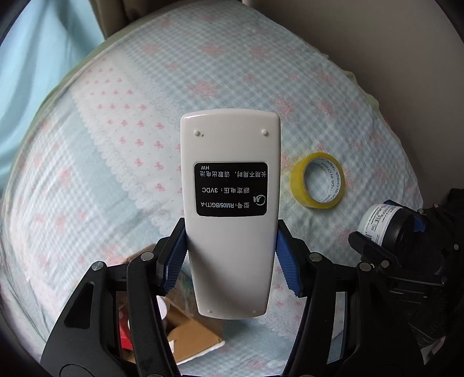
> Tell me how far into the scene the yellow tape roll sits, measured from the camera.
12.3 inches
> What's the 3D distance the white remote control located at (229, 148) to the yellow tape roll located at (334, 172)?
11.8 inches
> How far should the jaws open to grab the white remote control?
2.1 inches
